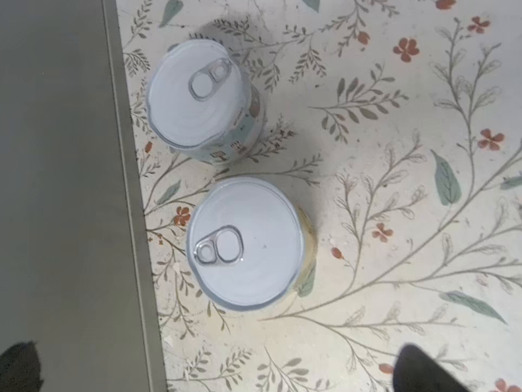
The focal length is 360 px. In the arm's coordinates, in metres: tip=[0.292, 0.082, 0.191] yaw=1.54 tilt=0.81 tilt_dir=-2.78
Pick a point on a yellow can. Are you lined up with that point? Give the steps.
Yellow can: pixel (246, 243)
Where the gripper would land if it went straight down: (308, 300)
Gap right in the image ≈ -0.026 m
Gap up in the image ≈ 0.035 m
Image right, in the arm's axes = (cos(yaw), sin(yaw)) = (cos(1.54), sin(1.54)) = (0.031, 1.000)
Image up, in the arm's axes = (-sin(yaw), cos(yaw)) = (-1.000, 0.031)
Move = gap right * image right + gap up * image up = -0.026 * (0.031, 1.000) + 0.035 * (-1.000, 0.031) = (-0.036, -0.025) m
Goal = tip + move = (0.292, 0.082) + (-0.036, -0.025) = (0.256, 0.057) m
Length of the move = sqrt((-0.036)^2 + (-0.025)^2) = 0.044 m
Lined up (within 0.02 m)? 0.044 >= 0.02, so no
